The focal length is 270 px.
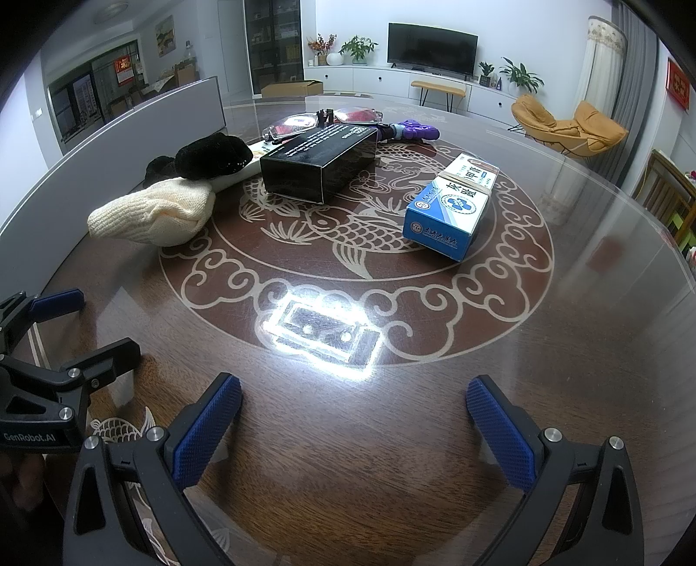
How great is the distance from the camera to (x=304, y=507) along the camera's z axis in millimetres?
83

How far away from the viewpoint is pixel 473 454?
0.095 m

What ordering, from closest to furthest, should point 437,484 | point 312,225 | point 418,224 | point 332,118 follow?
point 437,484 < point 418,224 < point 312,225 < point 332,118

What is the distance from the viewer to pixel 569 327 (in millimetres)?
131

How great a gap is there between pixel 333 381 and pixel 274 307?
0.173 feet

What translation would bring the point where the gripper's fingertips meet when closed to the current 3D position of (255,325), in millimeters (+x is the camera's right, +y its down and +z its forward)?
(-52, -22, 4)

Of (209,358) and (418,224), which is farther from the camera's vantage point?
(418,224)

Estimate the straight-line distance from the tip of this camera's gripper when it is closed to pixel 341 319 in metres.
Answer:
0.027

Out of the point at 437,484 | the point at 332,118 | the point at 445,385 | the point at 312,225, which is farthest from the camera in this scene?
the point at 332,118

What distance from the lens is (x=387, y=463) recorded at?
0.095 meters

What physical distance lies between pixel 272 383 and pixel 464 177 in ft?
0.638

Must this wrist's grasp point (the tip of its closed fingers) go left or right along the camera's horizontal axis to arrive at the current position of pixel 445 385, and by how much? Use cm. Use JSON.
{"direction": "right", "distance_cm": 4.2}

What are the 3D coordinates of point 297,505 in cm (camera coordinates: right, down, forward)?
(-2.2, 8.4, 8.4)

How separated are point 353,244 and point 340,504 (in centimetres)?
14.5

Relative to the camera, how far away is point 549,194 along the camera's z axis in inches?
9.11

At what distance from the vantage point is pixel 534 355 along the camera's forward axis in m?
0.121

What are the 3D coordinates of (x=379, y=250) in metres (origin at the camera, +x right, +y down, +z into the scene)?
(0.017, -0.030, 0.166)

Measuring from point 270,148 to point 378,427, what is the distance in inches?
10.35

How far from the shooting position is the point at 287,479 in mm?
90

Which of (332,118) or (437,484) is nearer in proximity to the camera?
(437,484)

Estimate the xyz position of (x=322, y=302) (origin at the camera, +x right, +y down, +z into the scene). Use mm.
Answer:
(-16, 2, 143)

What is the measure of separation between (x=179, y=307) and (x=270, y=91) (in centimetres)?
317.5

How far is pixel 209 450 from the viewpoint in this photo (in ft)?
0.240

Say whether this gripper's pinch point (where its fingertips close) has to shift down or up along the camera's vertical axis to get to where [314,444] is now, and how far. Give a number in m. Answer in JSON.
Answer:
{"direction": "down", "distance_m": 0.025}

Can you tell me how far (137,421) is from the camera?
97 mm

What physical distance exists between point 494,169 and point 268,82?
3745 millimetres

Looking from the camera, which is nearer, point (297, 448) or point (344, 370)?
point (297, 448)
